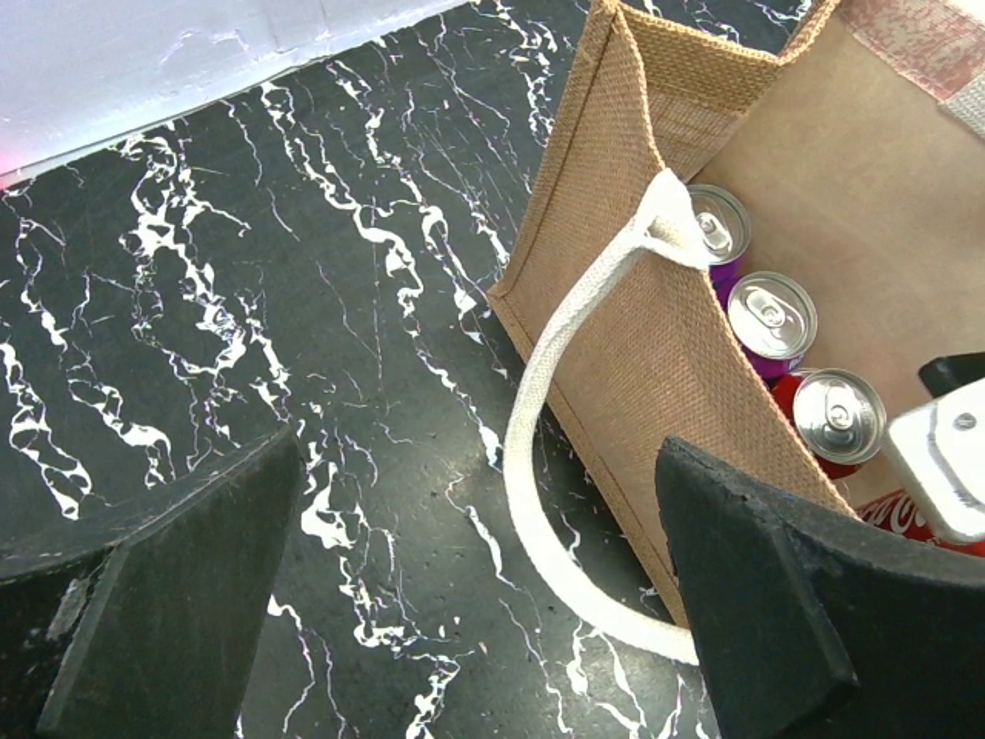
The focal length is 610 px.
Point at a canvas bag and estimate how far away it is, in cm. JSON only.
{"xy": [850, 150], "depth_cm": 29.4}
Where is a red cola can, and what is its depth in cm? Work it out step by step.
Position in the image: (836, 411)
Opposite edges: (807, 370), (868, 458)
Apparent span = sqrt((868 - 807)^2 + (458 - 370)^2) = 107 px
Physical span: about 5.7 cm
Distance = focal length * physical span / apparent span = 610 * 5.7 / 107 = 32.5 cm
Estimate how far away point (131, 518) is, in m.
0.091
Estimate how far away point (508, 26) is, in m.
0.537
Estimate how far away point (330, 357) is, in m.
0.438
